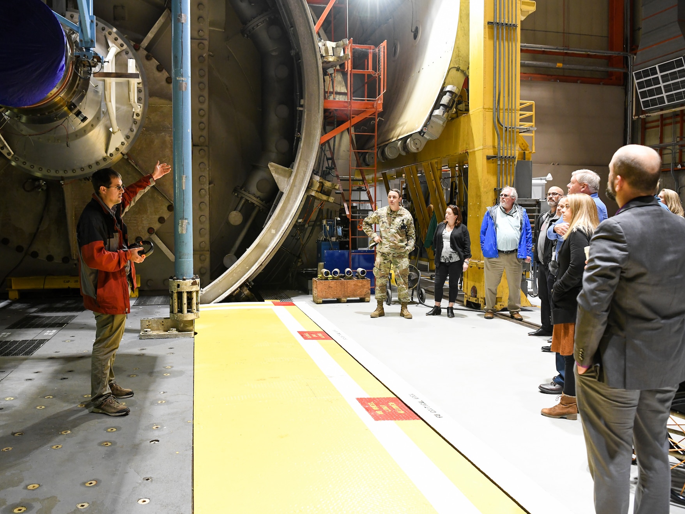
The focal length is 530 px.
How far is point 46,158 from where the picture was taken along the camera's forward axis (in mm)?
6482

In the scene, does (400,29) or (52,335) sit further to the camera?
(400,29)

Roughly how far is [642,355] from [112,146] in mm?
6549

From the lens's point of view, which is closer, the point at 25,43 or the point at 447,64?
the point at 25,43

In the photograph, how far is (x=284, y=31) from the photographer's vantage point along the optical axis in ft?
27.1

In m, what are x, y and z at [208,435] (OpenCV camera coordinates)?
(-0.75, 1.00, 2.94)

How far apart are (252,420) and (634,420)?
2.05m

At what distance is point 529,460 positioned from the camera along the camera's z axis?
2724 mm

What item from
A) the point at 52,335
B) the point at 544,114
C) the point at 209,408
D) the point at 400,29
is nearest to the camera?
the point at 209,408

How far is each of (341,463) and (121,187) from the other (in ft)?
7.48

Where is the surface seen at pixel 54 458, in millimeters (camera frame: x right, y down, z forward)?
(-1456, 1021, 2632)

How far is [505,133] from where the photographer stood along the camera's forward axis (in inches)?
277

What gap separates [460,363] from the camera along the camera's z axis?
14.7 ft

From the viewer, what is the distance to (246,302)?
7447 millimetres

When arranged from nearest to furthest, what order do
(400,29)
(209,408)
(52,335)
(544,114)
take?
(209,408) < (52,335) < (400,29) < (544,114)

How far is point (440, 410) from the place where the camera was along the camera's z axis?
3.34 m

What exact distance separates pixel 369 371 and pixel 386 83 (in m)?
7.44

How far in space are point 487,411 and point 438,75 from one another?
6.06 metres

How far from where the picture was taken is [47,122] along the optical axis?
19.4 ft

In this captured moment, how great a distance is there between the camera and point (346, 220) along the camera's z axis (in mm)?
8924

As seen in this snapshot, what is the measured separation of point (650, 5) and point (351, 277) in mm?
11970

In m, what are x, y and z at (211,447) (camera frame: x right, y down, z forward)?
(-0.70, 1.01, 2.78)

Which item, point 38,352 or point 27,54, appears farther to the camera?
point 38,352
